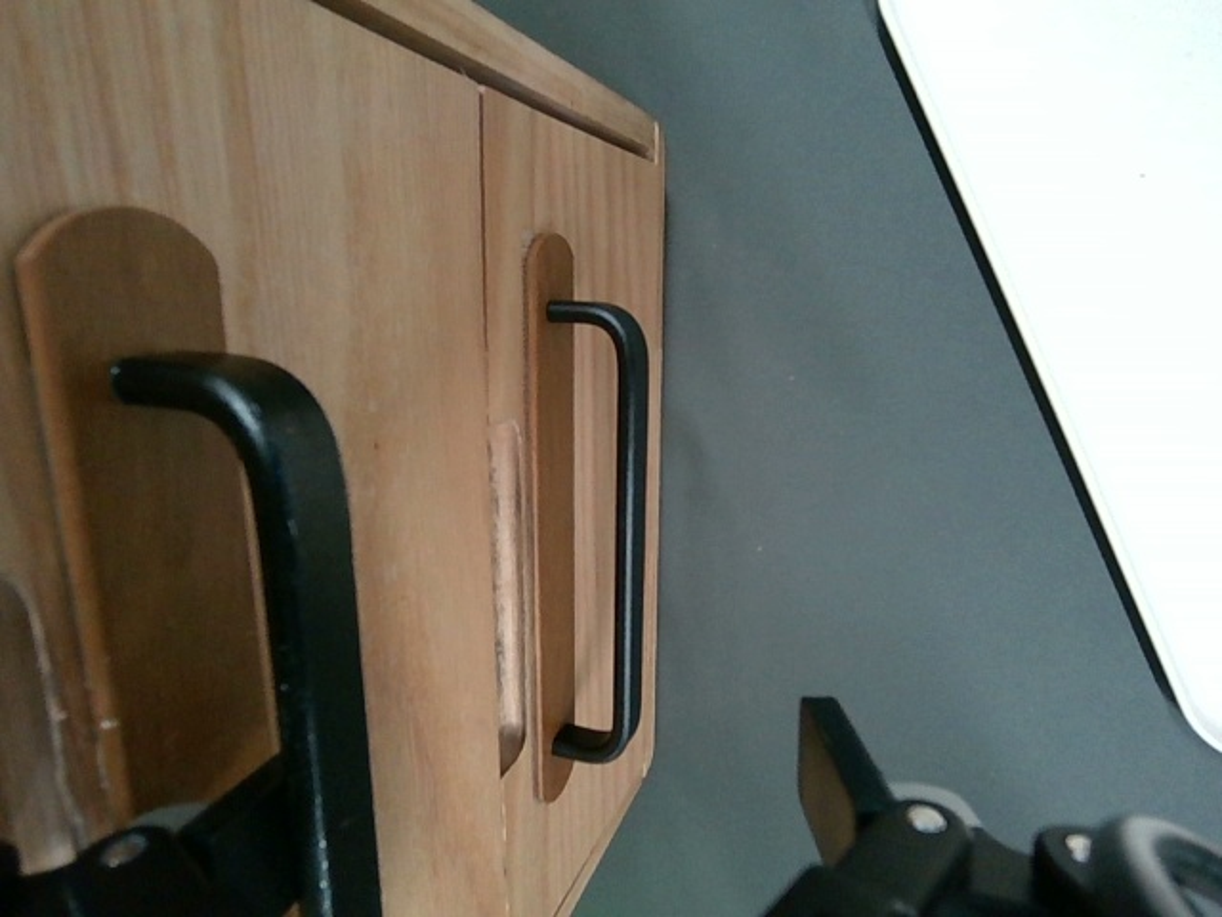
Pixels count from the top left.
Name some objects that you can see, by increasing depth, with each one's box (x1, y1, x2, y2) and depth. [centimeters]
wooden cabinet: [0, 0, 663, 917]; 16.9 cm
white board: [880, 0, 1222, 751]; 29.0 cm

